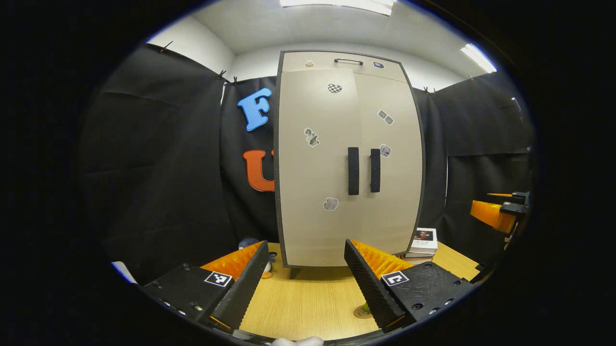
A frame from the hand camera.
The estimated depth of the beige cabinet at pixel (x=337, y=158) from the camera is 41.3 centimetres.
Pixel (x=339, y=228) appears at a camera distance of 43.1 centimetres.
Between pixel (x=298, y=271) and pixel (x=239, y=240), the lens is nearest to pixel (x=298, y=271).
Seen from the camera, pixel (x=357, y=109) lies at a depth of 40.2 centimetres.
